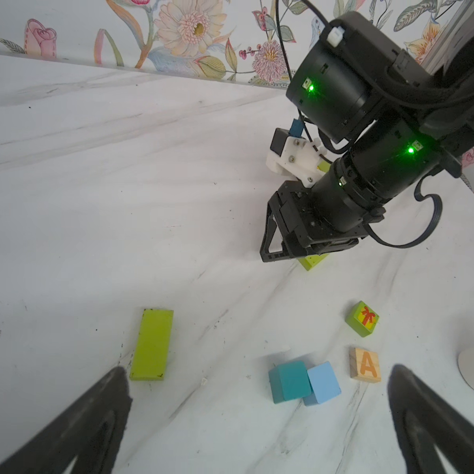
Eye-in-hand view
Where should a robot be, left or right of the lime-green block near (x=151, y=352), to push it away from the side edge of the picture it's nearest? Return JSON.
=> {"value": "left"}
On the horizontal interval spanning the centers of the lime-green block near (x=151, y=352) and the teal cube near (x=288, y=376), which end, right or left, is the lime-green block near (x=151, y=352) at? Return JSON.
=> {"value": "left"}
